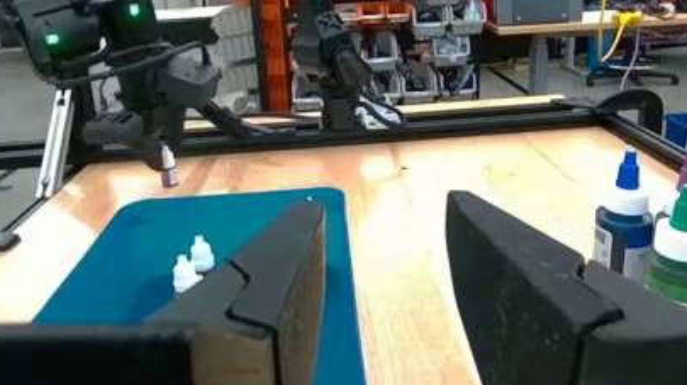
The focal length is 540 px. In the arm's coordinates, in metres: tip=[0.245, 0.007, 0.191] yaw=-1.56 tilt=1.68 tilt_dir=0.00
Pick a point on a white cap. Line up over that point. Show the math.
White cap: pixel (201, 248)
Spot straight below the gripper: below the picture
Error right in the picture ≈ -0.133 m
Error up in the picture ≈ 0.301 m
Picture right, in the arm's axes = (cos(yaw), sin(yaw)) = (cos(-1.56), sin(-1.56)) = (0.011, -1.000)
Picture up, in the arm's axes = (-sin(yaw), cos(yaw)) = (1.000, 0.011)
Move = error right × picture right + error up × picture up = -0.133 × (0.011, -1.000) + 0.301 × (1.000, 0.011) = (0.300, 0.136) m
New position = tip + move = (0.245, 0.007) + (0.300, 0.136) = (0.545, 0.143) m
Distance to move = √(0.300² + 0.136²) = 0.329 m
Already lined up (within 0.02 m)? 0.329 ≥ 0.02, so no
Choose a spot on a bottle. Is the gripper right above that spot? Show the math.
Bottle: pixel (682, 265)
Spot straight below the gripper: below the picture
Error right in the picture ≈ 0.170 m
Error up in the picture ≈ 0.162 m
Picture right, in the arm's axes = (cos(yaw), sin(yaw)) = (cos(-1.56), sin(-1.56)) = (0.011, -1.000)
Picture up, in the arm's axes = (-sin(yaw), cos(yaw)) = (1.000, 0.011)
Move = error right × picture right + error up × picture up = 0.170 × (0.011, -1.000) + 0.162 × (1.000, 0.011) = (0.164, -0.168) m
New position = tip + move = (0.245, 0.007) + (0.164, -0.168) = (0.409, -0.161) m
Distance to move = √(0.164² + (-0.168)²) = 0.235 m
Lined up (within 0.02 m)? 0.235 ≥ 0.02, so no
